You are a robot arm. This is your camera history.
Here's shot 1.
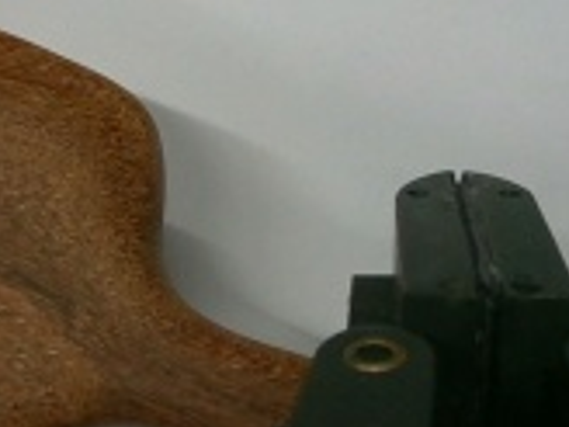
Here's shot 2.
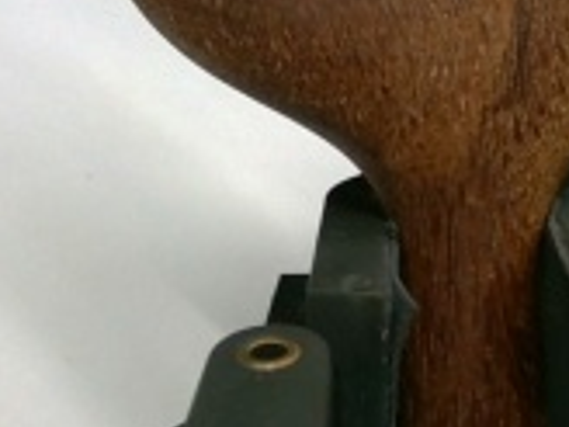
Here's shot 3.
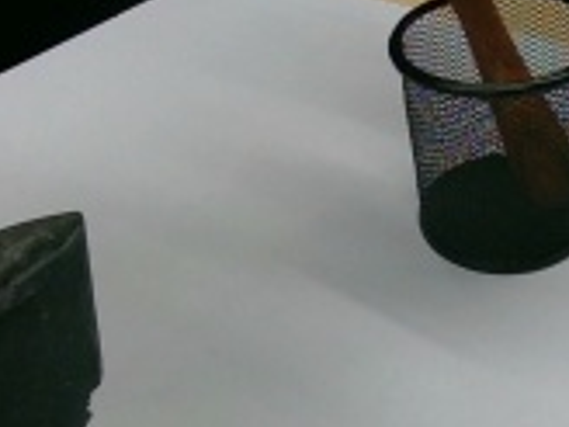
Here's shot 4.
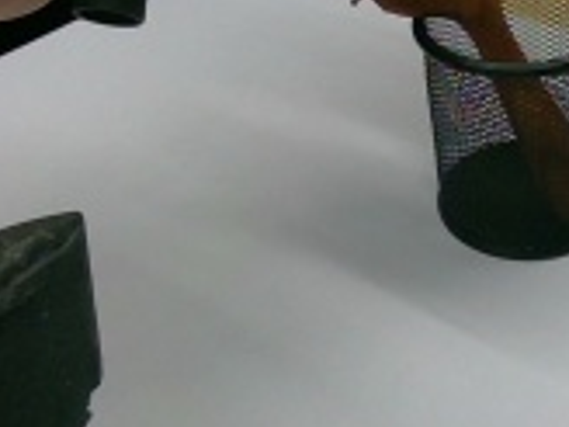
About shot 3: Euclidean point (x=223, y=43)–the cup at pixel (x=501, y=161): 31.2 centimetres
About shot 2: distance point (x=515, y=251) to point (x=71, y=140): 32.8 centimetres
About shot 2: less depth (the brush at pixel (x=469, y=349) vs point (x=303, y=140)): the brush at pixel (x=469, y=349)
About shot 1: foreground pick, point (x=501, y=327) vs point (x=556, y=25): point (x=501, y=327)
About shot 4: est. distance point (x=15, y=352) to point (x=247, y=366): 23.7 centimetres
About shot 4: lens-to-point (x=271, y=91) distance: 46.8 centimetres
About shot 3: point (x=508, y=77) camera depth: 29.6 centimetres
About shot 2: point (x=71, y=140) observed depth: 38.2 centimetres
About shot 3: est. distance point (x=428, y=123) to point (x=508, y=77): 3.8 centimetres
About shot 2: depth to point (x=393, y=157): 8.3 centimetres
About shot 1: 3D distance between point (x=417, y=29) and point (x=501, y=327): 10.7 centimetres
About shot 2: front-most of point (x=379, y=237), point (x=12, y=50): point (x=379, y=237)
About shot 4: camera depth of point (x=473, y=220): 32.0 centimetres
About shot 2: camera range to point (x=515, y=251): 8.2 centimetres
